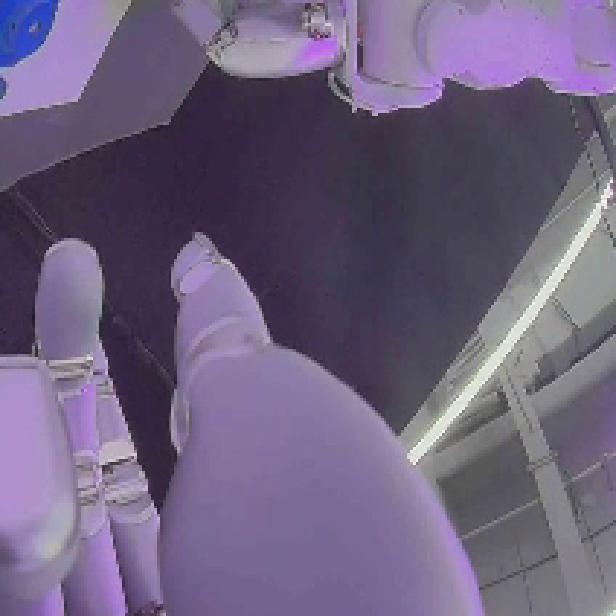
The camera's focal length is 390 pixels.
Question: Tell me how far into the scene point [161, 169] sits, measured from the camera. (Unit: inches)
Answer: The depth is 33.4 inches.

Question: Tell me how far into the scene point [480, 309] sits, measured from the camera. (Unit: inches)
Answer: The depth is 47.2 inches.

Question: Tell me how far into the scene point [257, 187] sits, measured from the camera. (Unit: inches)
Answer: The depth is 36.1 inches.

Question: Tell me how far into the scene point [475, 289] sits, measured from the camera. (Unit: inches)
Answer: The depth is 46.1 inches.

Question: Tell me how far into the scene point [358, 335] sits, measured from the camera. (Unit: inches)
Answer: The depth is 43.2 inches.

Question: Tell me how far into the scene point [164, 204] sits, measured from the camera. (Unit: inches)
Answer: The depth is 34.4 inches.

